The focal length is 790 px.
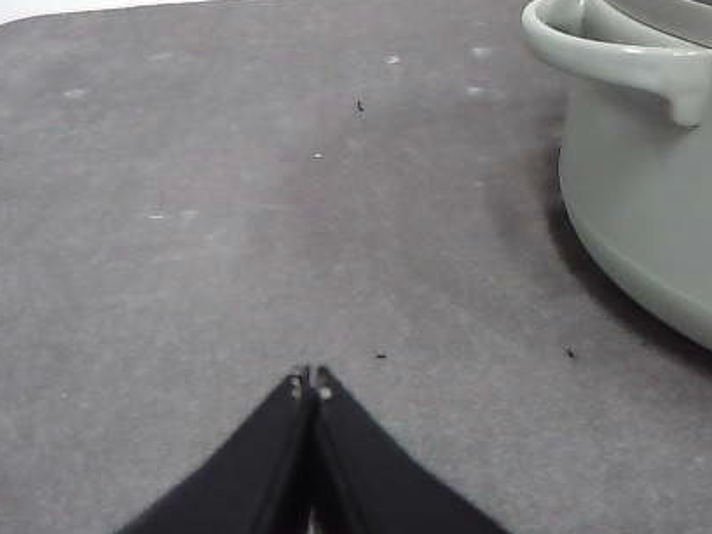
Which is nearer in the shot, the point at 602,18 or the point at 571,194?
the point at 602,18

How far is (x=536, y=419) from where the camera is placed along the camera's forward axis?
11.22 inches

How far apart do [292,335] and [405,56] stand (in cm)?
31.8

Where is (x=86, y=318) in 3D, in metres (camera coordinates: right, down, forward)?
(-0.119, 0.023, 0.346)

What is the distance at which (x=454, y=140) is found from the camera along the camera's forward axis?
0.47m

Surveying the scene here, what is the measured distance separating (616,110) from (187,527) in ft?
0.79

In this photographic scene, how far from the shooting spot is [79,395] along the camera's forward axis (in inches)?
12.11

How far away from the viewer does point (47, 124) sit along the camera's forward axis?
52.9 centimetres

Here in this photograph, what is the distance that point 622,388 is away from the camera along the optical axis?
0.966 feet

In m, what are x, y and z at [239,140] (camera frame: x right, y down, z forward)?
(-0.072, -0.079, 0.486)

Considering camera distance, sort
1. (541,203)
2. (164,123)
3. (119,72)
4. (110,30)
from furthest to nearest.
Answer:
(110,30) → (119,72) → (164,123) → (541,203)

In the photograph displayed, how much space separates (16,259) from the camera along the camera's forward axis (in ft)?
1.28

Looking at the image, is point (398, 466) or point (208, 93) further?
point (208, 93)

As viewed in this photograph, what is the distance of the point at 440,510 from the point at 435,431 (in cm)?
19.9

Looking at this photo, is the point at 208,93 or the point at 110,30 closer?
the point at 208,93

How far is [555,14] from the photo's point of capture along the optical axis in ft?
0.94

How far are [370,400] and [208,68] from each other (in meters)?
0.38

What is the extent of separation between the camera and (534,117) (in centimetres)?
48.1

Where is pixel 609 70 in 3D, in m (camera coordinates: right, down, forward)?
(0.077, -0.060, 0.243)

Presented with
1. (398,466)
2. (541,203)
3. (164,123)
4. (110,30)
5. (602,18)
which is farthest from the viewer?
(110,30)

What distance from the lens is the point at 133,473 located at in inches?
10.78

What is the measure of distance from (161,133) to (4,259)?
149 mm

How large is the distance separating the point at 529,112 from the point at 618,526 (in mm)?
297
